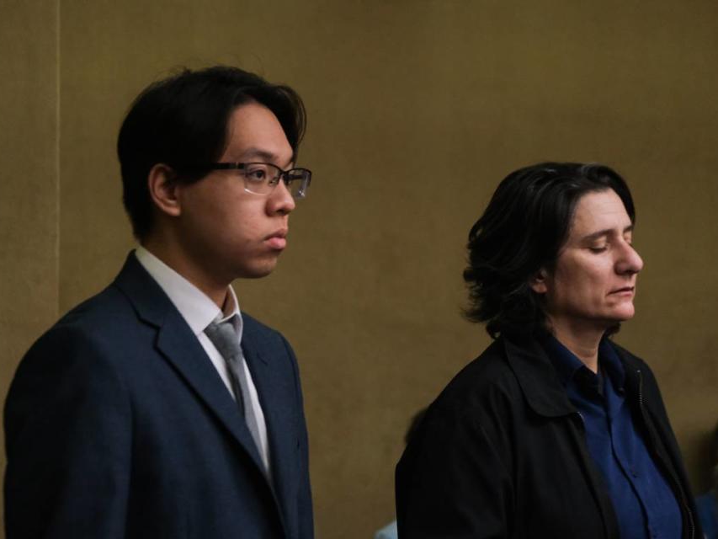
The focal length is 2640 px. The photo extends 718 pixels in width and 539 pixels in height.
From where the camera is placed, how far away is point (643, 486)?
565 centimetres

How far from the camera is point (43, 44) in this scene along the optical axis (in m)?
9.36

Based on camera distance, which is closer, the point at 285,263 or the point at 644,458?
the point at 644,458

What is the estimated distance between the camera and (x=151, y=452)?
4128mm

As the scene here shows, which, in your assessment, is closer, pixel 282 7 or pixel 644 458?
pixel 644 458

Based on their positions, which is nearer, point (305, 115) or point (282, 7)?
point (305, 115)

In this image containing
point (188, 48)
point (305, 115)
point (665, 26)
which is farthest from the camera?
point (665, 26)

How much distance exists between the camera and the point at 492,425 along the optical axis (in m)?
5.45

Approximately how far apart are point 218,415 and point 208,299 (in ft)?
1.06

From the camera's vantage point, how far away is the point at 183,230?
180 inches

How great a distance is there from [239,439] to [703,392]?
28.9 ft

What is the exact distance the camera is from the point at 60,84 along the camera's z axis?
32.6ft

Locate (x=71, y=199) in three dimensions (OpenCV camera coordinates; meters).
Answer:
(-1.09, -0.27, 10.02)

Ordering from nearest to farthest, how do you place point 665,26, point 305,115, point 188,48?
point 305,115
point 188,48
point 665,26

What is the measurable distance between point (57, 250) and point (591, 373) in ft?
12.6

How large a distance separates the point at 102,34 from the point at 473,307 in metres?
4.26

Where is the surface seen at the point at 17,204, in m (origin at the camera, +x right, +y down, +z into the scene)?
(-1.19, -0.23, 9.19)

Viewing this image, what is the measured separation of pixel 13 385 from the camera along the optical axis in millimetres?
4209

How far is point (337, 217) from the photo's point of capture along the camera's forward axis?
11359mm

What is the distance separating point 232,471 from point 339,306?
7.03 meters

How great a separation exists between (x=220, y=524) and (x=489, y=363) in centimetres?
160

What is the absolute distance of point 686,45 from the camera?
12.9m

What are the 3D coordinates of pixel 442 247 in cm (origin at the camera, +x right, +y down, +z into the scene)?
(37, -10, 1180)
